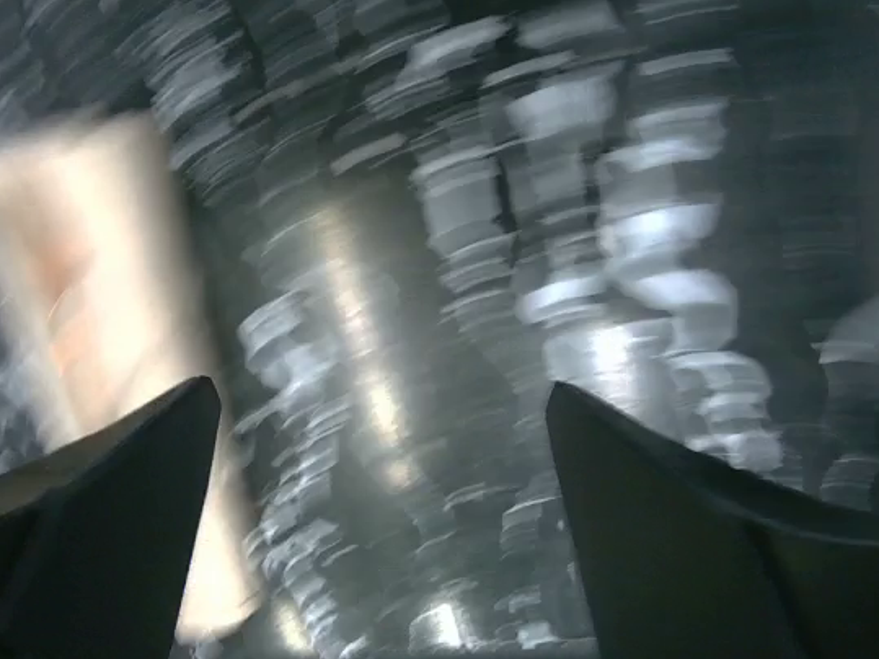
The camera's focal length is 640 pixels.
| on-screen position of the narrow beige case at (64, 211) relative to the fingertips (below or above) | above |
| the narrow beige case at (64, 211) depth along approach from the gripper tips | 13.4 cm |
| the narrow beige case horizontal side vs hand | left |
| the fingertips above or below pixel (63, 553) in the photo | above |
